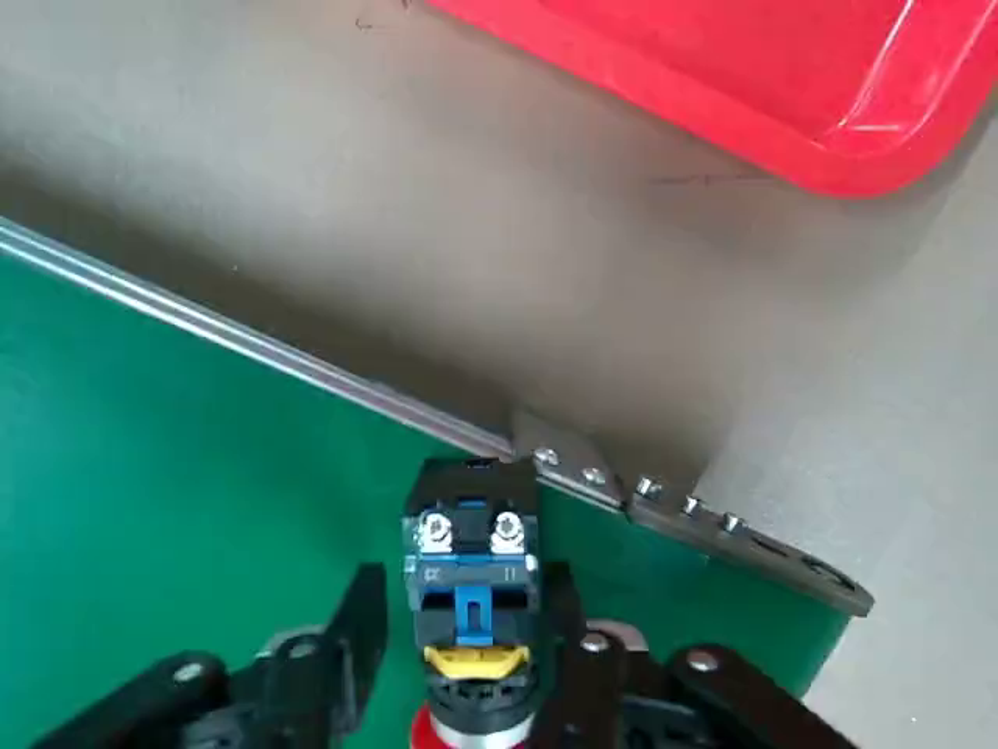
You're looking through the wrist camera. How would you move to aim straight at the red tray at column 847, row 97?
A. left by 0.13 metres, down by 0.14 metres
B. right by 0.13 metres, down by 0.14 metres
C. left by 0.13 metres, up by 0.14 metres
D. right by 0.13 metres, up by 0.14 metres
D

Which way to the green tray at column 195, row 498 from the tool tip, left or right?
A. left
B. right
A

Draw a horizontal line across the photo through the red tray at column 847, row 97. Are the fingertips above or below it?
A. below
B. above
A

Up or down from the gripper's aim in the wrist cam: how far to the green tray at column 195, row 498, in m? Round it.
up by 0.02 metres

